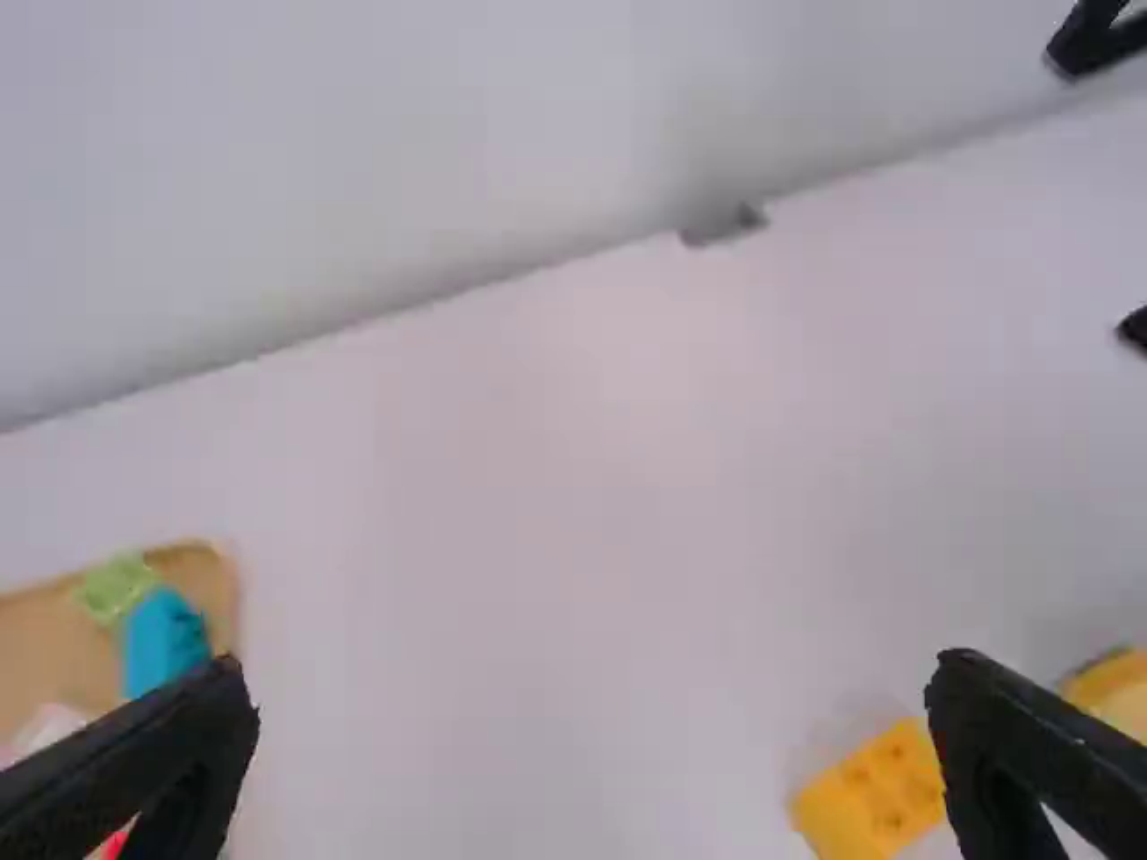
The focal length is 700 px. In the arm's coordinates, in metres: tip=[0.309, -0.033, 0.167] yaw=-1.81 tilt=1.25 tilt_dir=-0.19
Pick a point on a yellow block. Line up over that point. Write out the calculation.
Yellow block: at (879, 801)
Where the gripper would land: below the image
Error right in the image ≈ 0.074 m
Error up in the image ≈ 0.041 m
Image right, in the arm's axes = (cos(yaw), sin(yaw)) = (cos(-1.81), sin(-1.81)) = (-0.237, -0.972)
Image up, in the arm's axes = (-sin(yaw), cos(yaw)) = (0.972, -0.237)
Move = error right × image right + error up × image up = 0.074 × (-0.237, -0.972) + 0.041 × (0.972, -0.237) = (0.022, -0.082) m
New position = tip + move = (0.309, -0.033) + (0.022, -0.082) = (0.331, -0.115) m
Length of the move = √(0.022² + (-0.082)²) = 0.085 m
Lined up before the move (within 0.02 m)? 0.085 ≥ 0.02, so no
